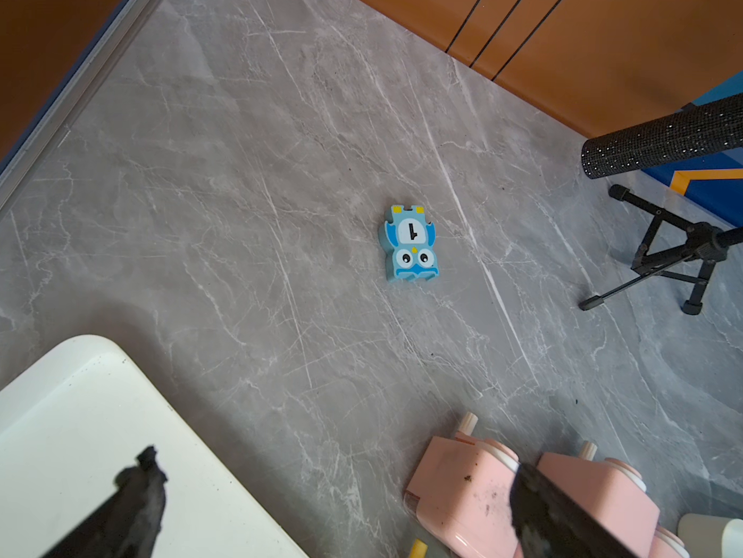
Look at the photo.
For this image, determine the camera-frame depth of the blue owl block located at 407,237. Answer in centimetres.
34.7 centimetres
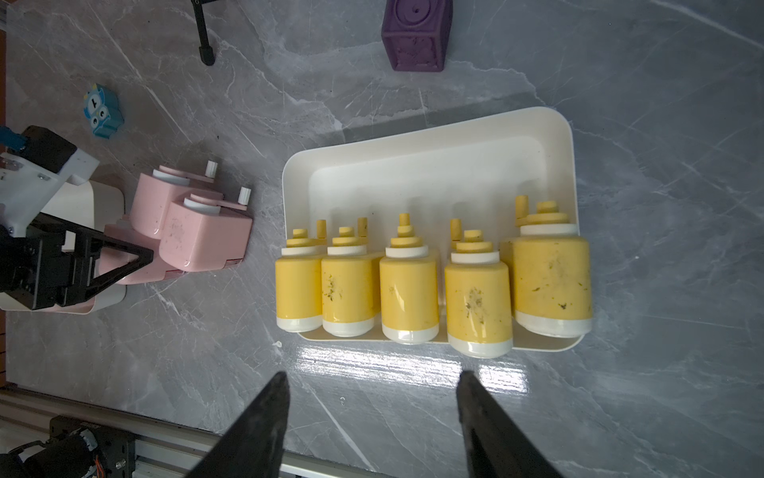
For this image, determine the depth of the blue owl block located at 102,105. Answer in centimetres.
41.9 centimetres
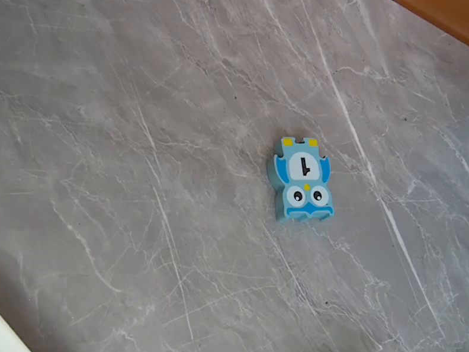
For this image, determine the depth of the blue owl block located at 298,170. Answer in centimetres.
34.9 centimetres
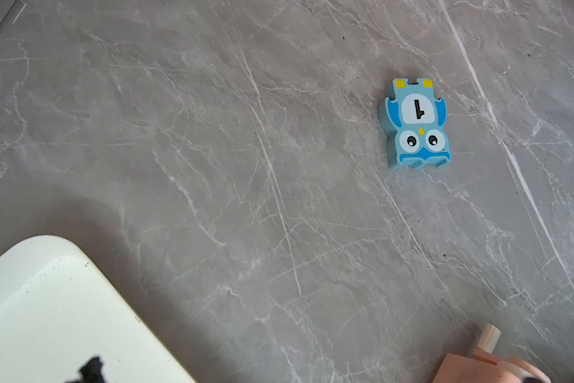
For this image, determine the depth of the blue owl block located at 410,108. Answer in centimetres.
34.2 centimetres
